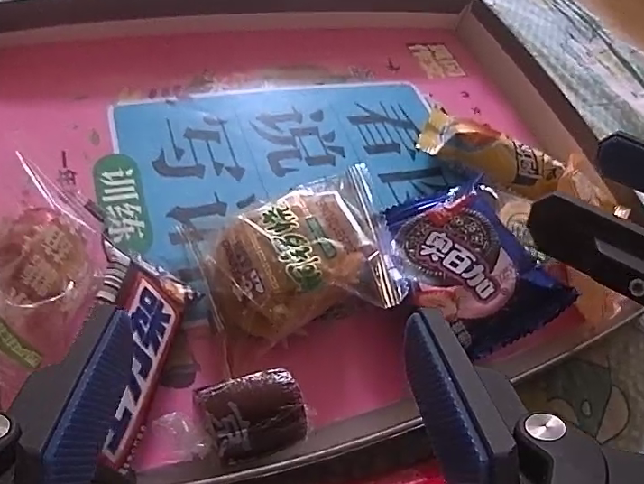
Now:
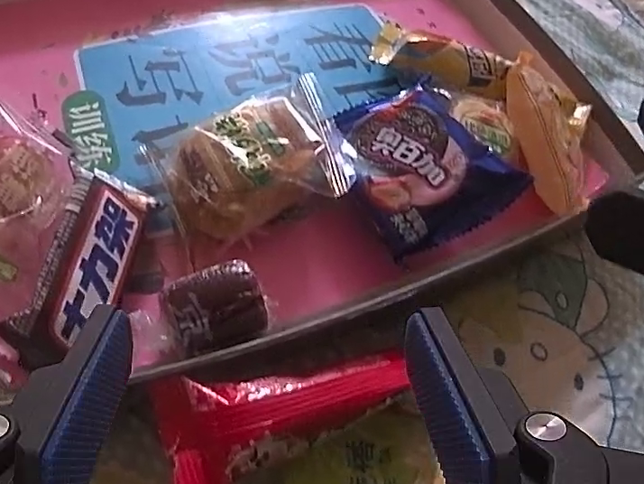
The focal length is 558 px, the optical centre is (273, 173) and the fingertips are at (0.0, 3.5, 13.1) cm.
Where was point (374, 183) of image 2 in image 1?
[423, 292]
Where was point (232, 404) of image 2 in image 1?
out of view
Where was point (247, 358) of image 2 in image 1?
[287, 475]
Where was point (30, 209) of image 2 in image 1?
[61, 294]
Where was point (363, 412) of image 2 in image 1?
out of view
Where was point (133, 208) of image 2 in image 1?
[170, 299]
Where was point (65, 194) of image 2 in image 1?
[98, 278]
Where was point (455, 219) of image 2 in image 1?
[498, 332]
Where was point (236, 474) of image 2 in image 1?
out of view
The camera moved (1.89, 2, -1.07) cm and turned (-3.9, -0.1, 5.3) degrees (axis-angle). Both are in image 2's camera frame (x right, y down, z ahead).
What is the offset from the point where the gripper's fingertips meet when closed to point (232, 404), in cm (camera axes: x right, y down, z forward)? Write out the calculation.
Match in image 1: out of view, so can't triangulate
Depth ~ 14.3 cm
Right of the camera ~ -1.1 cm
Down from the camera ~ 6.3 cm
Offset = (right, down, depth) - fingertips = (-1.1, 6.3, 14.3) - (0.0, 3.5, 13.1) = (-1.1, 2.8, 1.2) cm
Is that point where the fingertips would close? no
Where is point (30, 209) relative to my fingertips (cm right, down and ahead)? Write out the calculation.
Match in image 1: (61, 294)
Lens distortion: too large to triangulate
Depth ~ 17.1 cm
Right of the camera ~ -8.0 cm
Down from the camera ~ 1.2 cm
Offset = (right, down, depth) - fingertips = (-8.0, 1.2, 17.1) - (0.0, 3.5, 13.1) = (-8.0, -2.3, 4.0) cm
Is that point where the fingertips would close? no
